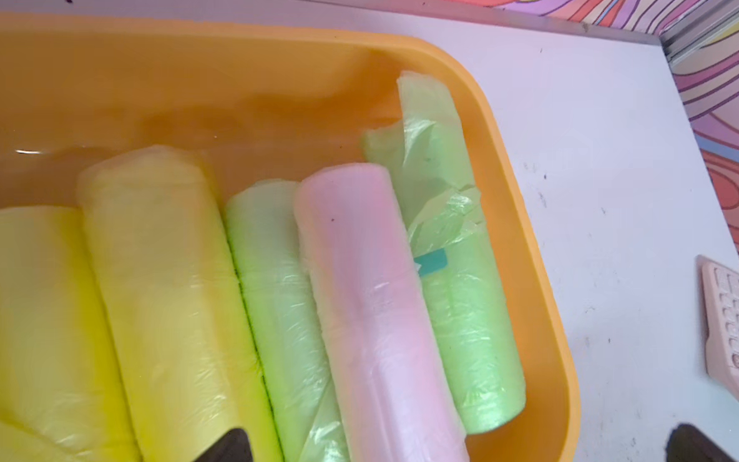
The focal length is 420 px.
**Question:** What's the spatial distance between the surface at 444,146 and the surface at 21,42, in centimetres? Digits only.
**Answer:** 16.9

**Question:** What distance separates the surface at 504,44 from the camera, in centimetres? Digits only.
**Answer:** 36.8

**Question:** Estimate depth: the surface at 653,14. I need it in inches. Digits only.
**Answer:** 17.8

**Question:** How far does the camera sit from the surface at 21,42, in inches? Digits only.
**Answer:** 7.3

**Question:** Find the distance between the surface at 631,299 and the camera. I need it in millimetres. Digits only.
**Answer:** 341

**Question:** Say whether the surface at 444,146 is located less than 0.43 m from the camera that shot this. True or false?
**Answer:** true

